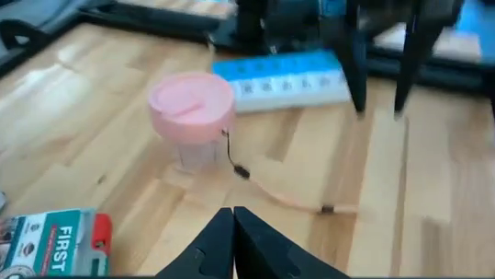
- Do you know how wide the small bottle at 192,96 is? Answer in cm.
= 8.4
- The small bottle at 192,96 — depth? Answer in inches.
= 12.4
